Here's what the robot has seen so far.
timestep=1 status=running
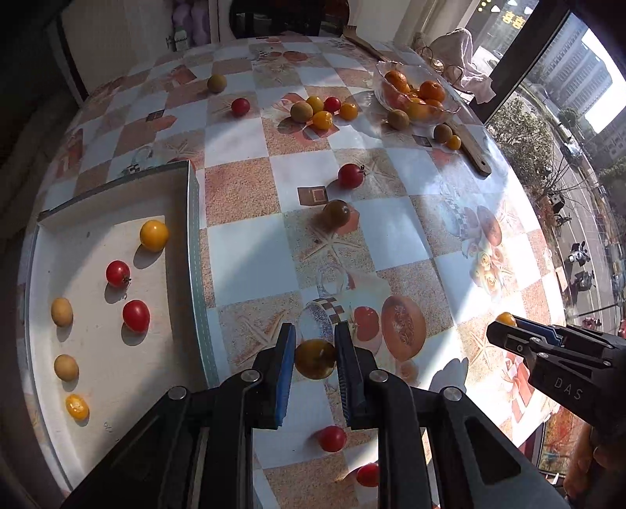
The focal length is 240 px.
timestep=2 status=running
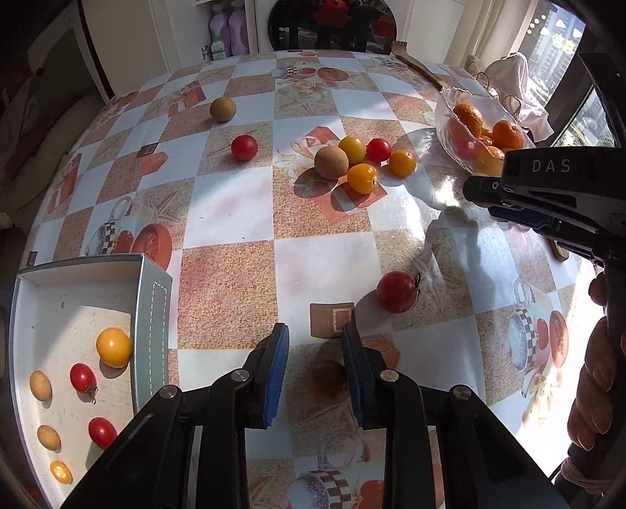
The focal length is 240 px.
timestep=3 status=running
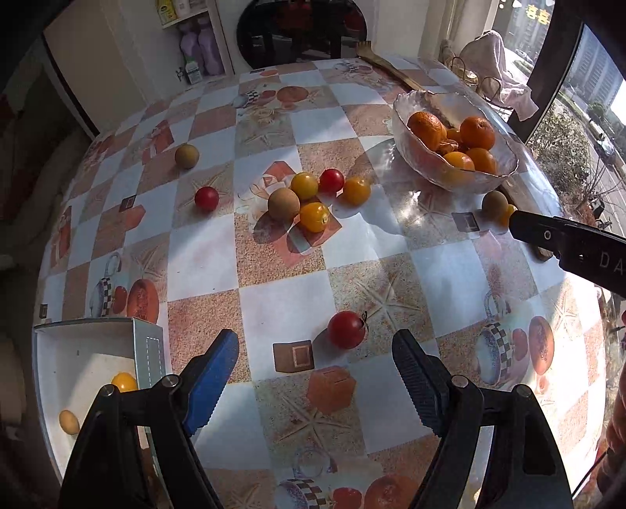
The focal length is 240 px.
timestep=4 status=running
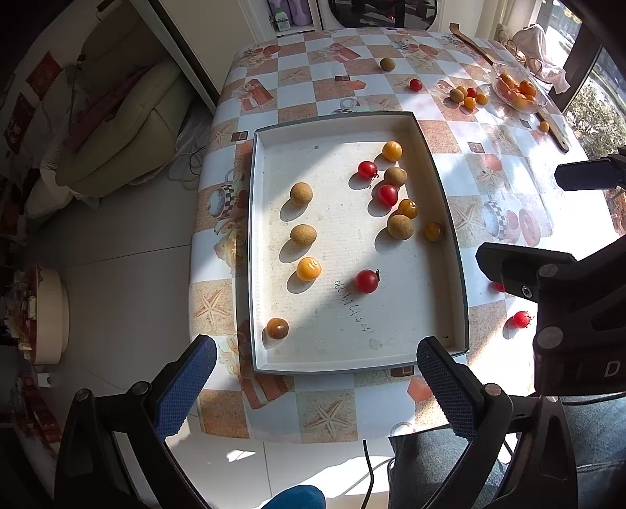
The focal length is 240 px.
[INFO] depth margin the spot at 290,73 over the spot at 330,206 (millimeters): 77
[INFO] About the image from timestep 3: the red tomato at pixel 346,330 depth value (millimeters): 134
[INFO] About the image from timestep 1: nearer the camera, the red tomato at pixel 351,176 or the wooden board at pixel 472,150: red tomato
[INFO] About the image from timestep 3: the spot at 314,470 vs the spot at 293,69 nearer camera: spot at 314,470
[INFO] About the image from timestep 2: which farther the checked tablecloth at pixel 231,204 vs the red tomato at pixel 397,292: checked tablecloth
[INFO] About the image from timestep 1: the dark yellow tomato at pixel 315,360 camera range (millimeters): 112
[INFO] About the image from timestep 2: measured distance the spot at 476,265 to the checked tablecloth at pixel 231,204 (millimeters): 184
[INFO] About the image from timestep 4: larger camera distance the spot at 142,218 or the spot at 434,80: spot at 142,218
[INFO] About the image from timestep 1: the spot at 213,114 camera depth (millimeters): 225
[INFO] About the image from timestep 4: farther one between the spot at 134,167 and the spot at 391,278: spot at 134,167
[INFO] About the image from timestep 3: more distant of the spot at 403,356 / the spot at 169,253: spot at 169,253
